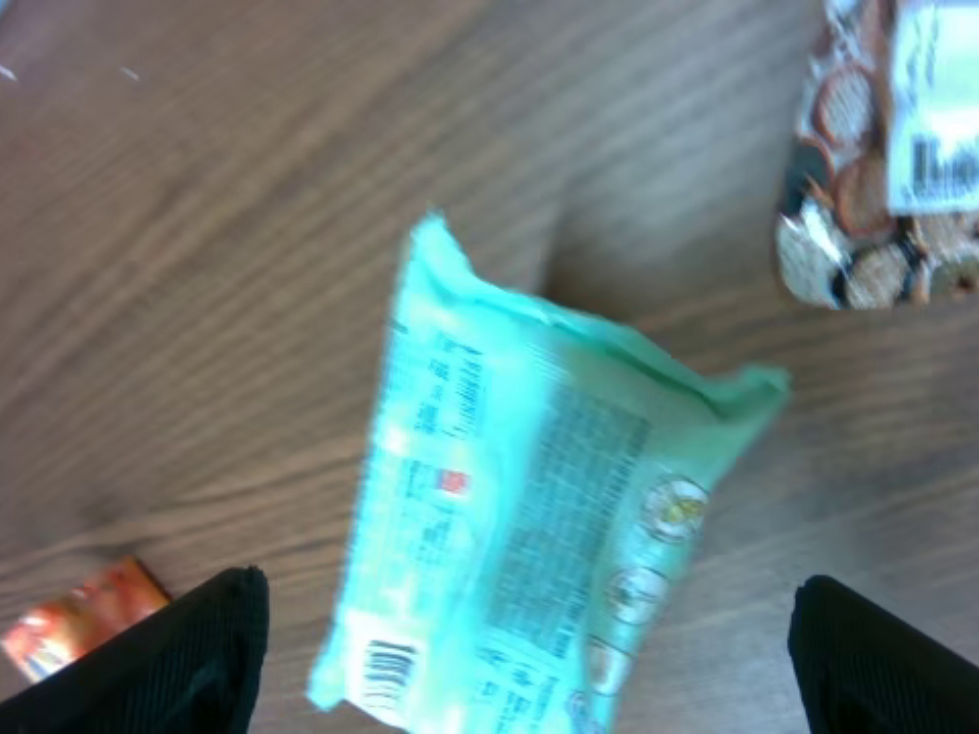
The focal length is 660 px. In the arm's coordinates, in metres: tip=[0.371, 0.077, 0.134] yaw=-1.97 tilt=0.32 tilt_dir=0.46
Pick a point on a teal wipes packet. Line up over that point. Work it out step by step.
Teal wipes packet: at (555, 445)
Where the gripper would land: (582, 497)
Error right in the picture ~ -0.006 m
Error up in the picture ~ 0.011 m
Picture right, in the arm's axes = (cos(yaw), sin(yaw)) = (cos(-1.97), sin(-1.97)) = (-0.389, -0.921)
Picture up, in the arm's axes = (-sin(yaw), cos(yaw)) = (0.921, -0.389)
Move = error right * picture right + error up * picture up = -0.006 * (-0.389, -0.921) + 0.011 * (0.921, -0.389) = (0.012, 0.001) m
Target = tip + move = (0.371, 0.077) + (0.012, 0.001) = (0.383, 0.078) m
Length of the move = sqrt(0.012**2 + 0.001**2) = 0.012 m
Lined up to begin with (within 0.02 m)? 0.012 < 0.02, so yes
